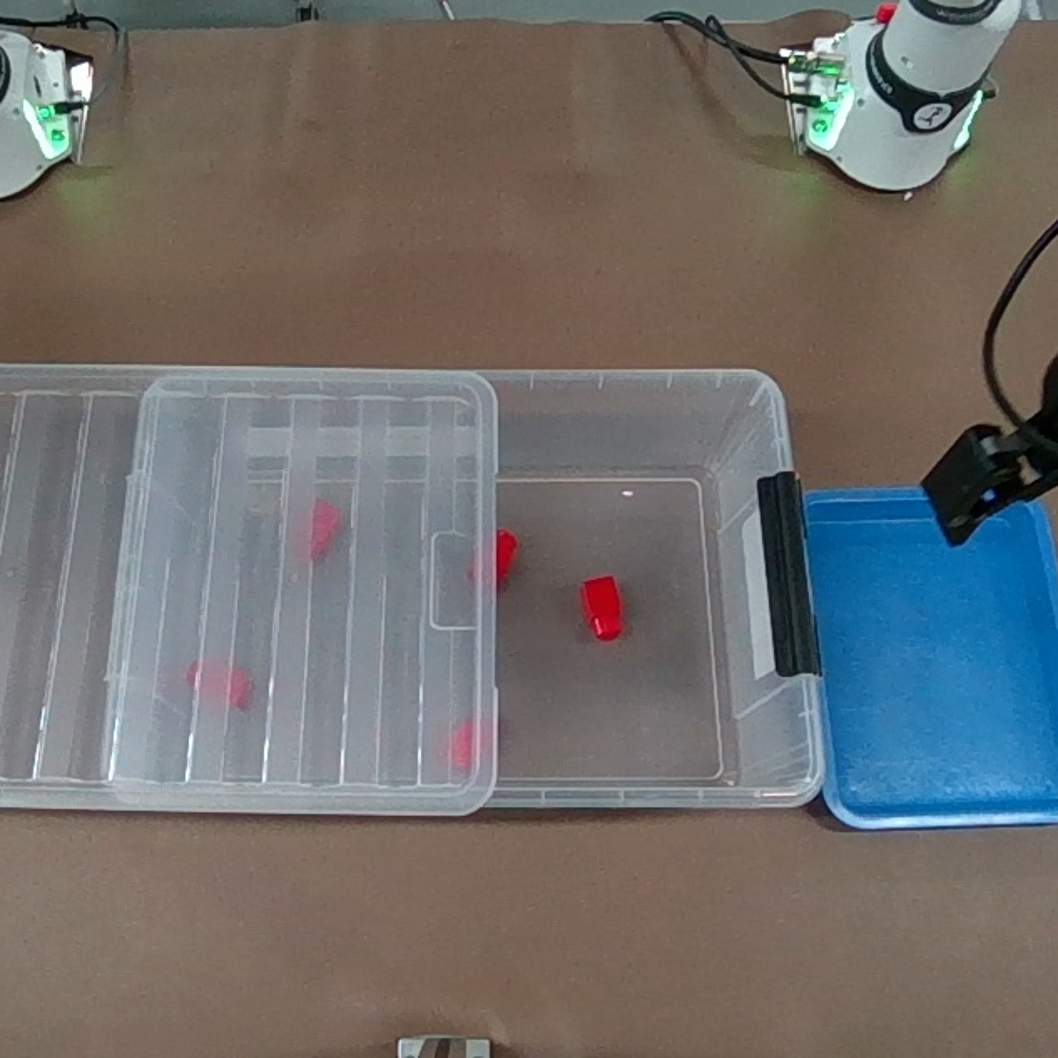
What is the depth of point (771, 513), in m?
0.959
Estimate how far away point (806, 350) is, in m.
1.215
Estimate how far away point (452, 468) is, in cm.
96.6
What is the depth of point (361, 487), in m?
0.961
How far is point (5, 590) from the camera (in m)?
0.927
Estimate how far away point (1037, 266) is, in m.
1.258
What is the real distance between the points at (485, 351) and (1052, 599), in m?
0.641
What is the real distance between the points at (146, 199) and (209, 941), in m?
0.848
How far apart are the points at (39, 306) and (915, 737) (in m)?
1.060
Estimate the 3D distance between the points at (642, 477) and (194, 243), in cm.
59.4
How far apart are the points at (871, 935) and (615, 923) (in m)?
0.237
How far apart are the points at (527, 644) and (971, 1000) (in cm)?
51.6
